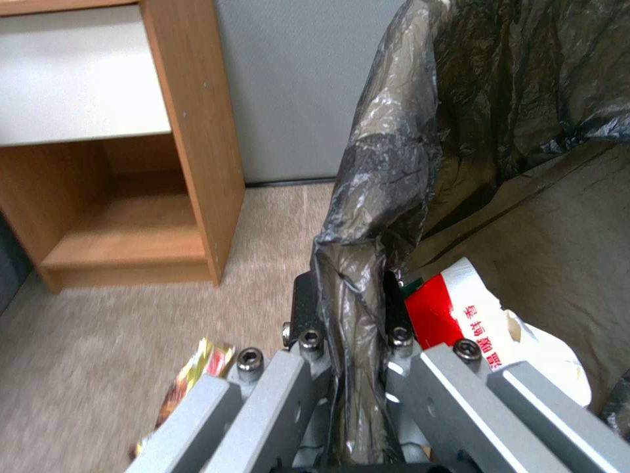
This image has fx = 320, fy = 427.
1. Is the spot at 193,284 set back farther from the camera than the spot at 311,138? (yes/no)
no
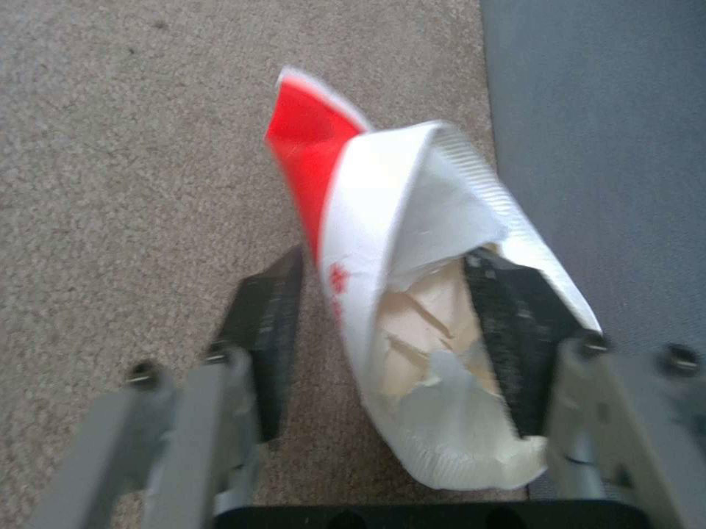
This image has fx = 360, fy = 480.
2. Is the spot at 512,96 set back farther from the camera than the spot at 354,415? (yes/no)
yes
